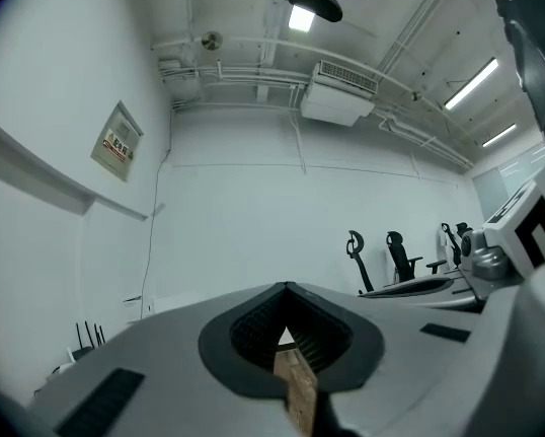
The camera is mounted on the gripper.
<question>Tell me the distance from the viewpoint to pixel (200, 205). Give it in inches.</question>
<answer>Its depth is about 59.5 in.</answer>
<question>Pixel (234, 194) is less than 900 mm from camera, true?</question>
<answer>No</answer>
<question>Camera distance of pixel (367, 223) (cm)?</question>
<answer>Depth: 173.8 cm.</answer>
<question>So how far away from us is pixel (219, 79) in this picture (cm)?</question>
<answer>Estimated at 135.4 cm.</answer>
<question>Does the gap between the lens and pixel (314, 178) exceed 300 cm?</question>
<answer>No</answer>
